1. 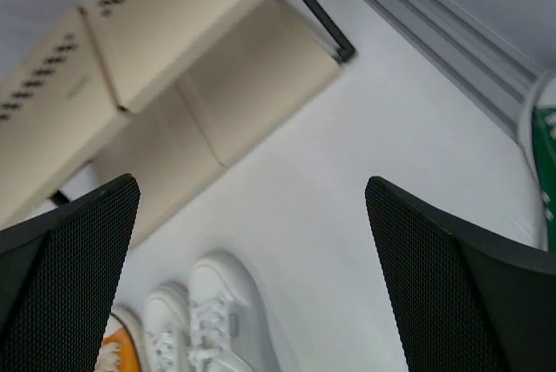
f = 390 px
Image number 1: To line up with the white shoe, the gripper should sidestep left.
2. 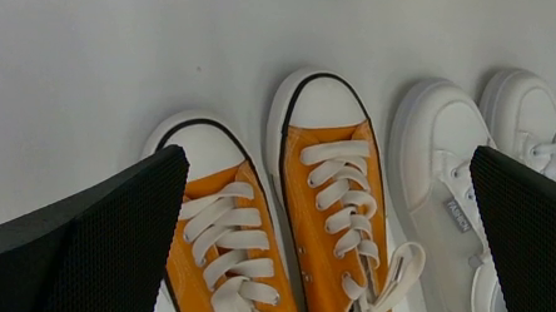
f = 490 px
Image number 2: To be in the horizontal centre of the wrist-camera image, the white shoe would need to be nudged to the left.
